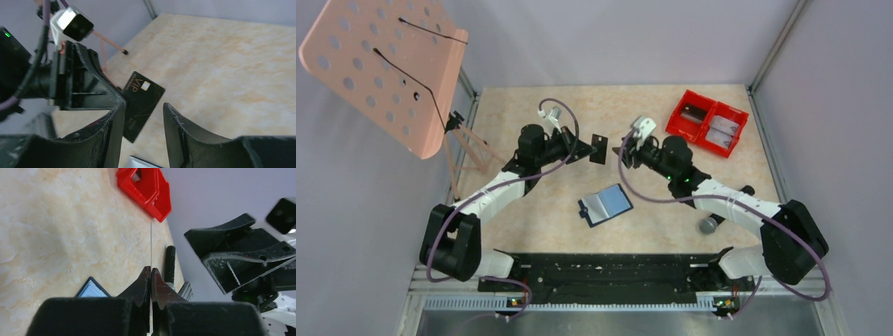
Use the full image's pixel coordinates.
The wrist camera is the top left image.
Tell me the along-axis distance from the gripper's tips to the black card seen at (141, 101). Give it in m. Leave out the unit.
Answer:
0.034
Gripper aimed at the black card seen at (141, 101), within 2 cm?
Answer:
no
